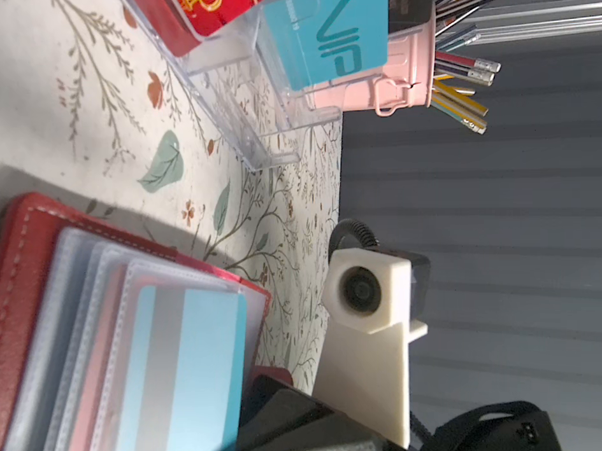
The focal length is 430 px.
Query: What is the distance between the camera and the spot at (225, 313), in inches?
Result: approximately 5.7 in
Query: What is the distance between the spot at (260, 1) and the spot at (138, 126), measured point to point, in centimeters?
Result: approximately 6.5 cm
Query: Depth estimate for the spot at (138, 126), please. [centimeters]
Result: approximately 14.2 cm
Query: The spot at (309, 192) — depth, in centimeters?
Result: approximately 45.9 cm
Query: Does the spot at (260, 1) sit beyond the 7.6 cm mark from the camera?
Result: yes
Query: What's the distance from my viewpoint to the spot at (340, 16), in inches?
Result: approximately 8.3 in
